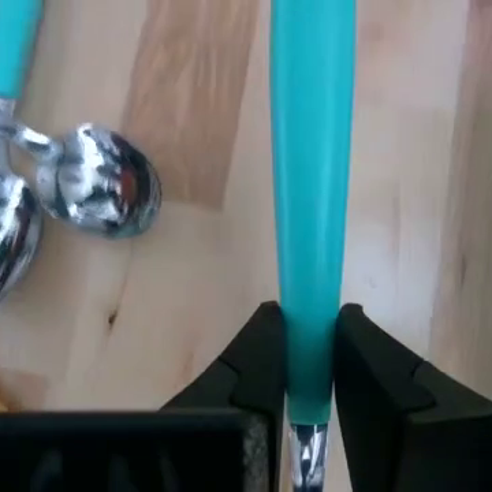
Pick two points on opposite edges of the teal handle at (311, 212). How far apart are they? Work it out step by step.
Real span: about 1.4 cm
Endpoints: (276, 212), (345, 212)
Span in the image = 345 - 276 = 69 px
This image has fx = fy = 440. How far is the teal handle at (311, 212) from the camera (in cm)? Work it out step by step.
Distance = focal length * real span / span in the image = 440 * 1.4 / 69 = 8.9 cm
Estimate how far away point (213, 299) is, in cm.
17.0
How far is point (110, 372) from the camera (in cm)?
16.6
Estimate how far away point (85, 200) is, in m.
0.155
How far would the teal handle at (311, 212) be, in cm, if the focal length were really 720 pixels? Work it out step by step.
Distance = focal length * real span / span in the image = 720 * 1.4 / 69 = 14.6 cm
